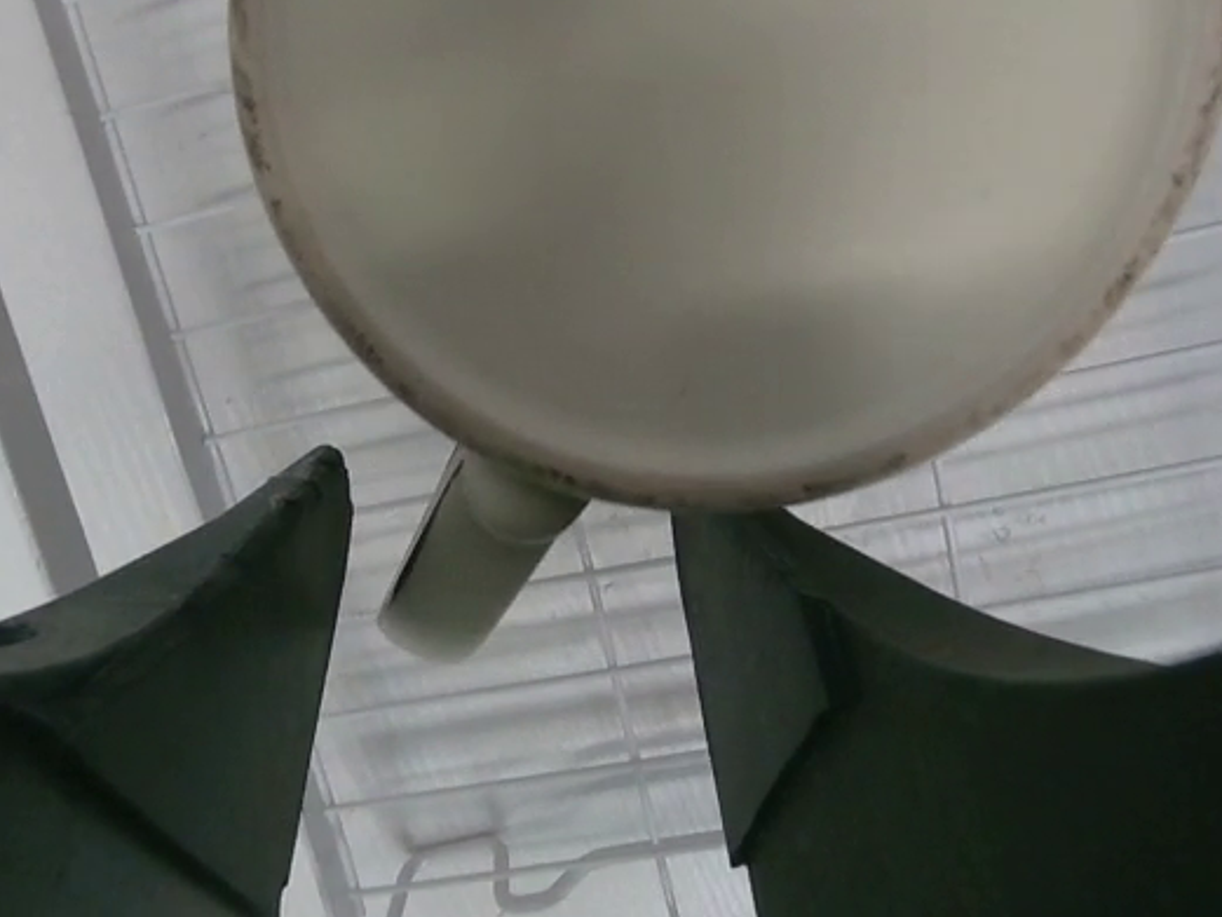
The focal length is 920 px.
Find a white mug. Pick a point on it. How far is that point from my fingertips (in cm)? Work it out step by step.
Where the fingertips would meet: at (510, 471), depth ≈ 14.9 cm
White mug: at (711, 144), depth ≈ 9.1 cm
Forward = object depth - fingertip depth = 9.1 - 14.9 = -5.8 cm
Right of the fingertips ≈ 2.1 cm
Down from the fingertips ≈ -3.9 cm
Straight-line distance = sqrt(forward^2 + right^2 + down^2) = sqrt((-5.8)^2 + 2.1^2 + (-3.9)^2) = 7.3 cm
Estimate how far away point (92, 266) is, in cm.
26.3
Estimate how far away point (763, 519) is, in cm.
11.0
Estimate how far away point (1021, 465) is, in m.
0.249
